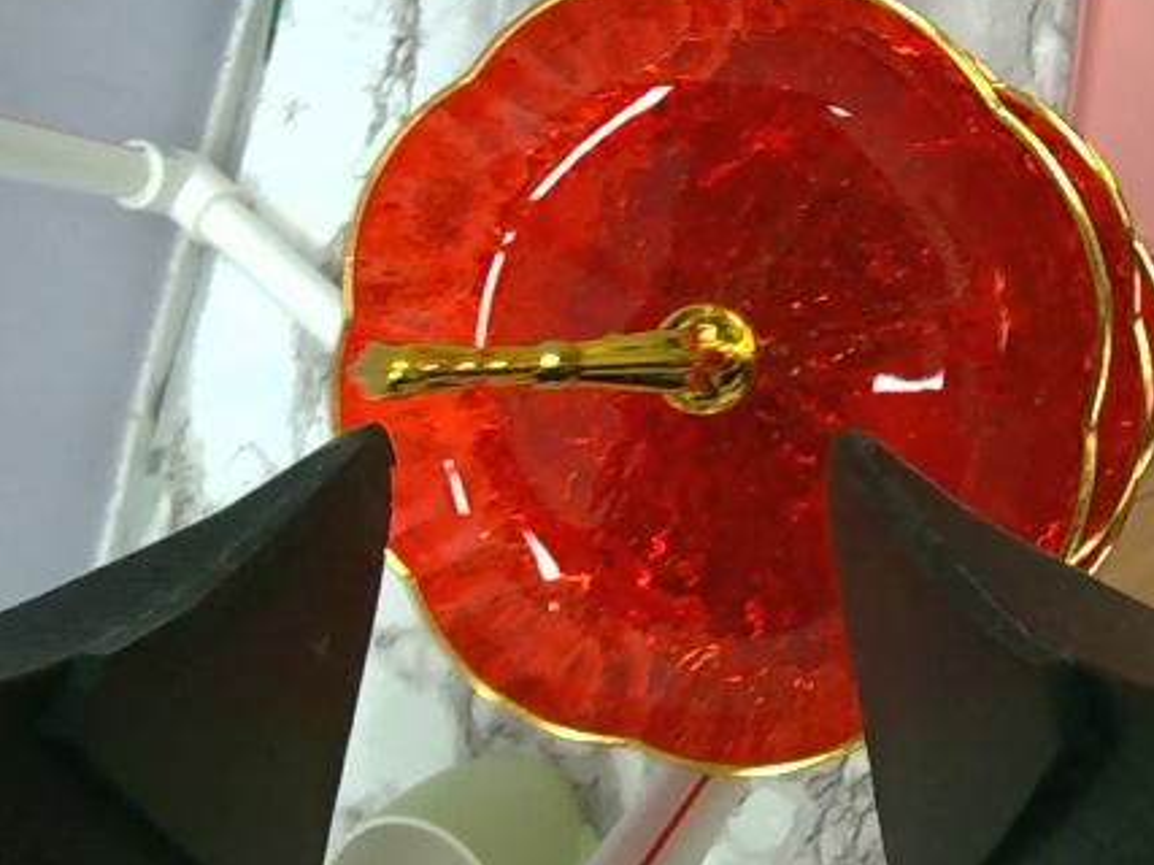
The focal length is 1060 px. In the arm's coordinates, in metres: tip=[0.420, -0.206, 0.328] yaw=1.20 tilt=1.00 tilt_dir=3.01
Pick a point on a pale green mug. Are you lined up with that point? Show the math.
Pale green mug: pixel (493, 836)
Going straight down, the gripper lands at: (751, 442)
Gap right in the picture ≈ -0.145 m
Gap up in the picture ≈ -0.155 m
Picture right, in the arm's axes = (cos(yaw), sin(yaw)) = (cos(1.20), sin(1.20)) = (0.362, 0.932)
Picture up, in the arm's axes = (-sin(yaw), cos(yaw)) = (-0.932, 0.362)
Move = gap right × picture right + gap up × picture up = -0.145 × (0.362, 0.932) + (-0.155) × (-0.932, 0.362) = (0.092, -0.191) m
Target = tip + move = (0.420, -0.206) + (0.092, -0.191) = (0.512, -0.397) m
Distance to move = √(0.092² + (-0.191)²) = 0.212 m
Lined up (within 0.02 m)? 0.212 ≥ 0.02, so no
